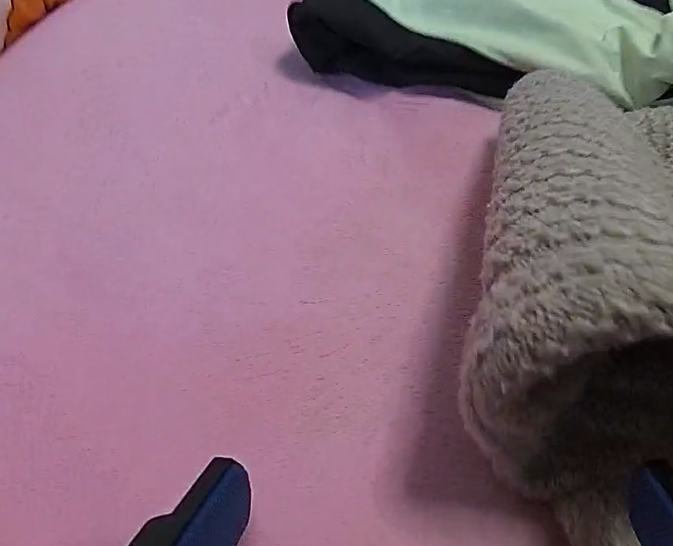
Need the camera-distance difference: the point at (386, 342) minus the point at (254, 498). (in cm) Around 2.9 cm
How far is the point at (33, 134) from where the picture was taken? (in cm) Around 29.1 cm
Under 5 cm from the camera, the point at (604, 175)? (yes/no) No
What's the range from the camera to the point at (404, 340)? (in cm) Around 16.9 cm
